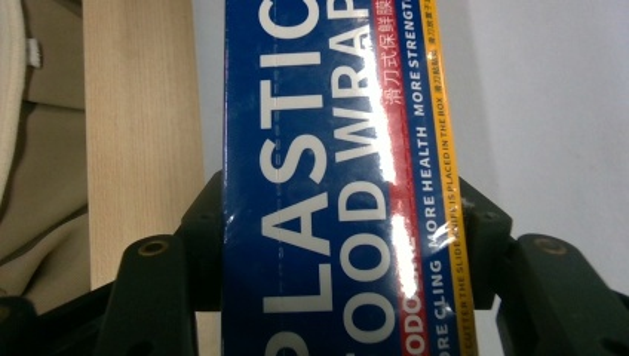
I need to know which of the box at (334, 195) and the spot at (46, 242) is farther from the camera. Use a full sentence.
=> In terms of distance to the camera, between the box at (334, 195) and the spot at (46, 242) the larger belongs to the spot at (46, 242).
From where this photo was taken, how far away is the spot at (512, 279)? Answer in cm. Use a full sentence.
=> From the viewpoint of this photo, the spot at (512, 279) is 6.4 centimetres away.
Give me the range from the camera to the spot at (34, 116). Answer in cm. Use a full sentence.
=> The distance from the camera to the spot at (34, 116) is 18.8 centimetres.
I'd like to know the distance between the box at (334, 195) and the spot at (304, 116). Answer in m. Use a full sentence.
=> The box at (334, 195) and the spot at (304, 116) sit about 0.016 metres from each other.
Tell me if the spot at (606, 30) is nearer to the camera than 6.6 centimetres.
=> no
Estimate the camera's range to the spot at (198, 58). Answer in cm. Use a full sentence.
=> Looking through the camera, the spot at (198, 58) is about 16.9 centimetres away.
